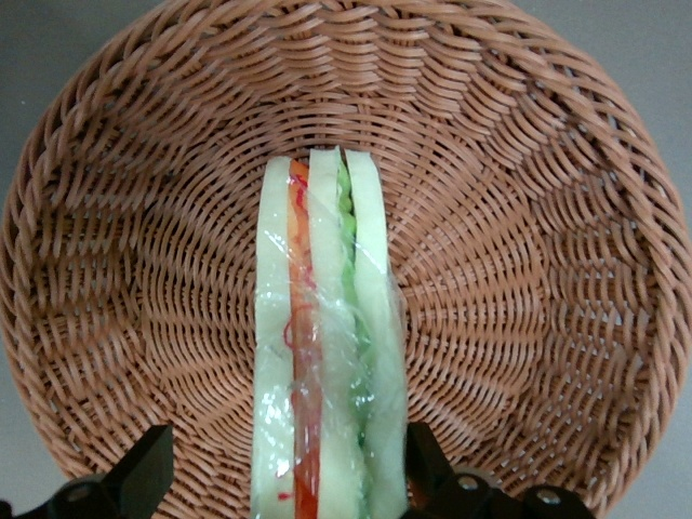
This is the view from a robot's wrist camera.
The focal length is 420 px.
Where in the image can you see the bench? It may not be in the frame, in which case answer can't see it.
can't see it
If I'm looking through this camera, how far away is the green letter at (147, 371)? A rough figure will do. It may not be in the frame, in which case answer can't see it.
can't see it
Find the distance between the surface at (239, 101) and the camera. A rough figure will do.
19 centimeters.
